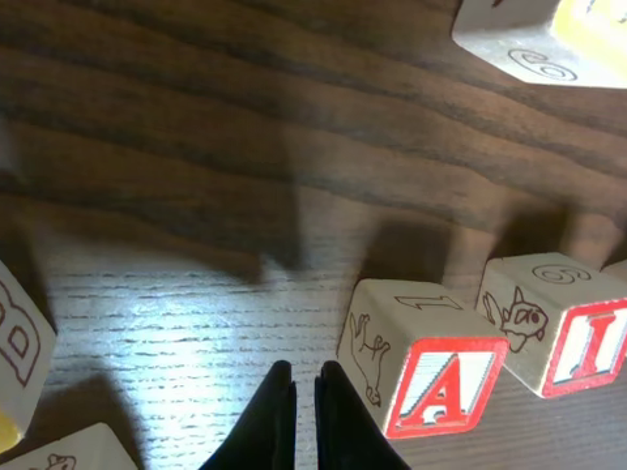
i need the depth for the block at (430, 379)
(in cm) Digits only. 9.9
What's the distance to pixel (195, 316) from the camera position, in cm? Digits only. 10.6
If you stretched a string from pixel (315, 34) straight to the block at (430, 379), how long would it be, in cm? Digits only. 8.2
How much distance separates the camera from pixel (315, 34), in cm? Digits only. 9.2
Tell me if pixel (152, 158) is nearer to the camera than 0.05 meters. No
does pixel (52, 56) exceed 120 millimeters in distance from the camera No
